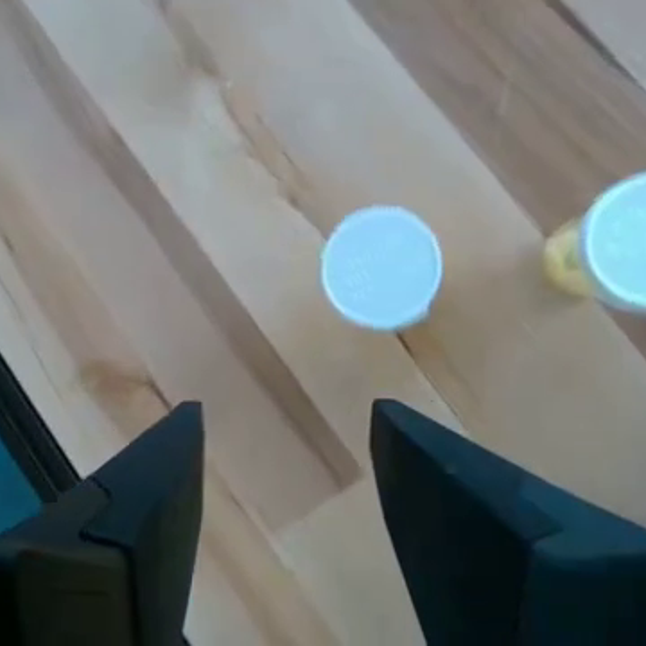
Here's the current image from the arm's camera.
Tell me the horizontal and vertical moves to align the end effector with the white cap @ (x=383, y=250). -> 2.1 centimeters to the right, 2.6 centimeters up.
How far in the gripper's pointing direction does the white cap @ (x=383, y=250) lie beyond the fingertips? -> ~2.9 centimeters.
